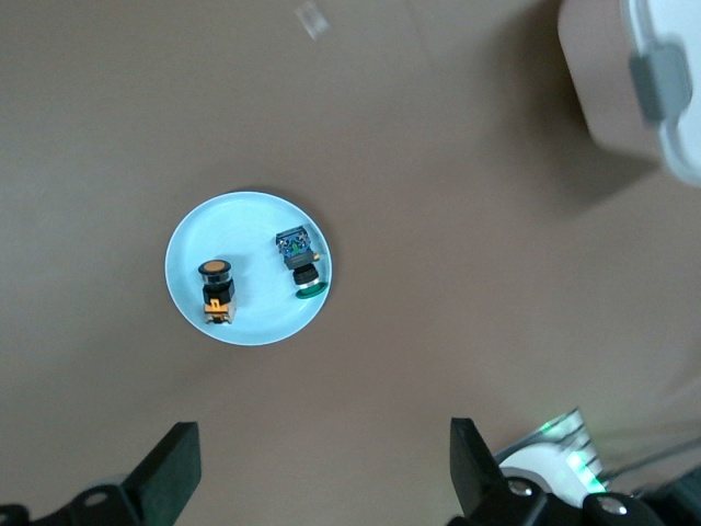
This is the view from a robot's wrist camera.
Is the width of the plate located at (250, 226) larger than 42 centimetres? no
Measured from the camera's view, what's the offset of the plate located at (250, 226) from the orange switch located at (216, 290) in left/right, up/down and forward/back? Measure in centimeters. 3.3 centimetres to the right, 7.2 centimetres up, 1.6 centimetres forward
